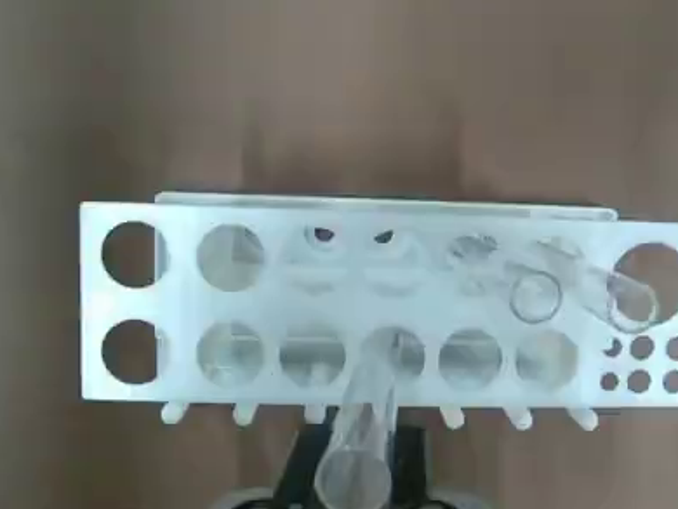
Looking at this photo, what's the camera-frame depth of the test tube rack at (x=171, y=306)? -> Roughly 9.3 in
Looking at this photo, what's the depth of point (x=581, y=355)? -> Roughly 9.2 in
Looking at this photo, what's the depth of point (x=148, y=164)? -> Roughly 12.8 in
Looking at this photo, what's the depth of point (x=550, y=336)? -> Roughly 9.4 in
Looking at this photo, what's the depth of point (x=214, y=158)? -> Roughly 12.7 in
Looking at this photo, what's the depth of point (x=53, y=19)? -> Roughly 12.5 in
